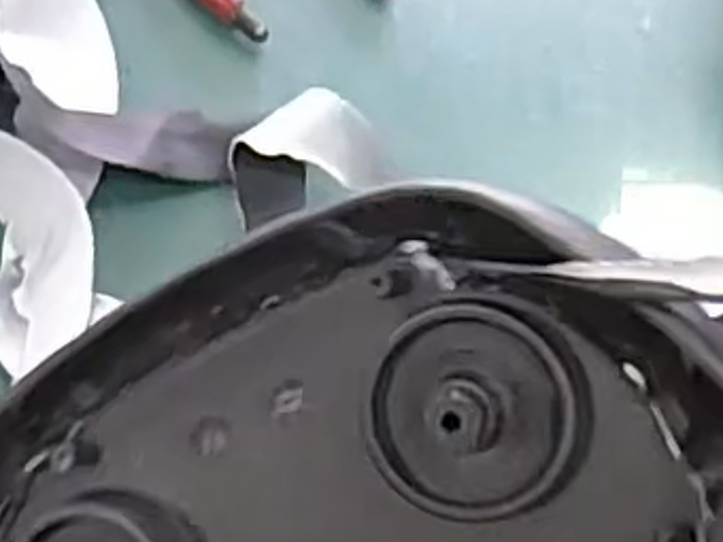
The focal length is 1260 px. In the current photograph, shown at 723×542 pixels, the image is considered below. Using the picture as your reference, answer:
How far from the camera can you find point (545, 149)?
0.40m

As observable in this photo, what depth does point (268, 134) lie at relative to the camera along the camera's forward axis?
1.205 ft

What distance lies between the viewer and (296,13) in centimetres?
41.3

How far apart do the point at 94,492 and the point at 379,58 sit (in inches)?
7.34

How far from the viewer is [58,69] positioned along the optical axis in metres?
0.39

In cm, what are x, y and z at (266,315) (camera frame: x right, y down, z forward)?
(-2.1, 1.0, 27.5)

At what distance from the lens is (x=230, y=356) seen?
277mm

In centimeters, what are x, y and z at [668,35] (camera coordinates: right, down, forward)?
(9.9, -7.8, 42.4)

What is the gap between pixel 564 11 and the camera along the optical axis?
0.43m

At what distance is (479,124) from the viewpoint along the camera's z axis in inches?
15.69

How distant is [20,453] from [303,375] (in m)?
0.07

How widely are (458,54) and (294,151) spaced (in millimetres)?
77

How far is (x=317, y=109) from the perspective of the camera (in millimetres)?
368

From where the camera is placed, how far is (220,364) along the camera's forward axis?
10.94 inches

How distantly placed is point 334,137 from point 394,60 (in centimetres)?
5.3

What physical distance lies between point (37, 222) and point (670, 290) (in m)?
0.19

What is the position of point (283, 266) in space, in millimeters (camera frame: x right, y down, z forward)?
(-17, -1, 275)
